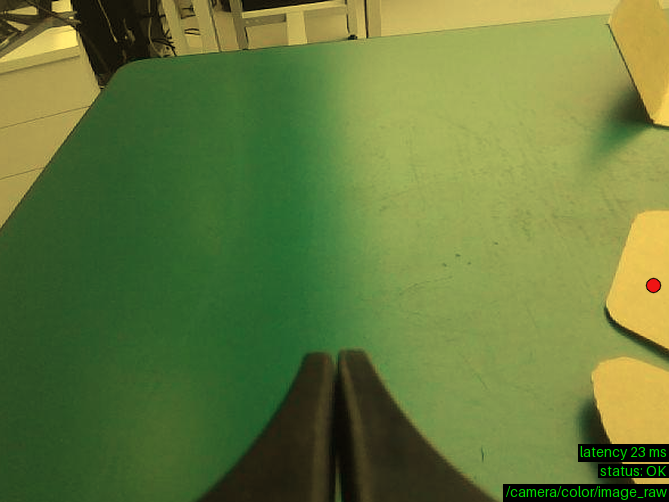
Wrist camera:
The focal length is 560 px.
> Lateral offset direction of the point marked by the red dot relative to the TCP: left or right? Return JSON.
{"answer": "right"}
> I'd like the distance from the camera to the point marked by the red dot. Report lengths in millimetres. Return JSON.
{"answer_mm": 335}
